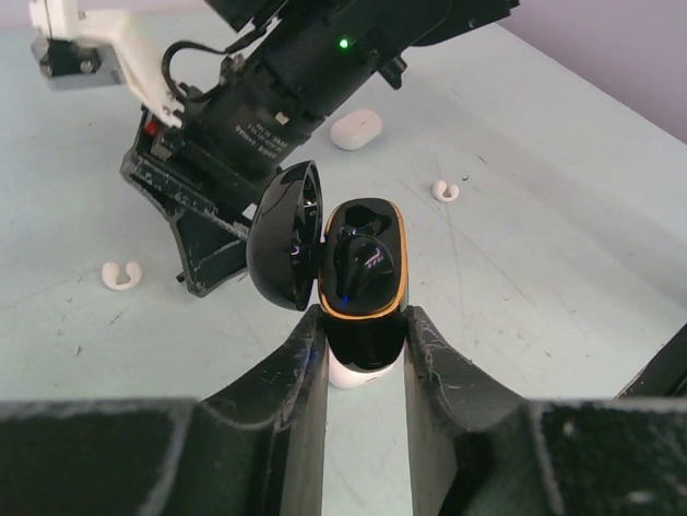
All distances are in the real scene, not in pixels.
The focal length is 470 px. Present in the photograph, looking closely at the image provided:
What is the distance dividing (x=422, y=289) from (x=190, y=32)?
0.477 m

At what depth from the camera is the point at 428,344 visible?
0.349 ft

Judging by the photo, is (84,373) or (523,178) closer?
(84,373)

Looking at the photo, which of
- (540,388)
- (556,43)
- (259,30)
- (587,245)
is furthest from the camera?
(556,43)

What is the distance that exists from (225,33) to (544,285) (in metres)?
0.521

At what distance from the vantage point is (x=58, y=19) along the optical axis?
0.760ft

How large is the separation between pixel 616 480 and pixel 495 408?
0.139 ft

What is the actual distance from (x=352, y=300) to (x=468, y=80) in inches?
24.33

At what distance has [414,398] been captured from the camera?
10.5cm

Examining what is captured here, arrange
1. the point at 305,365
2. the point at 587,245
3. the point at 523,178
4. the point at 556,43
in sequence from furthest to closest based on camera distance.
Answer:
the point at 556,43, the point at 523,178, the point at 587,245, the point at 305,365

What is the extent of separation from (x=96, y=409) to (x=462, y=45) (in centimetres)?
78.9

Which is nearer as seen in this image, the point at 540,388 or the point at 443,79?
the point at 540,388

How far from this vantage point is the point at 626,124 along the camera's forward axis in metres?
0.631

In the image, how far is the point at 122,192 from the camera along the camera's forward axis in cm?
43.1

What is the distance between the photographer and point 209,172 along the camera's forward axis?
0.276 meters

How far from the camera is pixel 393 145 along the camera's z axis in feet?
1.727

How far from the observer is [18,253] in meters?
0.377

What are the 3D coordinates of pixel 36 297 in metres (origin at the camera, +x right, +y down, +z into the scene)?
(-0.221, 0.029, 0.354)

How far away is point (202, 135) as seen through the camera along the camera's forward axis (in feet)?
0.879

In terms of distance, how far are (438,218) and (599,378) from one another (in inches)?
7.94

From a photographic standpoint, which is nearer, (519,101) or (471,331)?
(471,331)

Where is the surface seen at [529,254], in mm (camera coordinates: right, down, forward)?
(180, -4, 442)

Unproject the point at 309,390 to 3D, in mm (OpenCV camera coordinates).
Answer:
(-6, 24, 86)
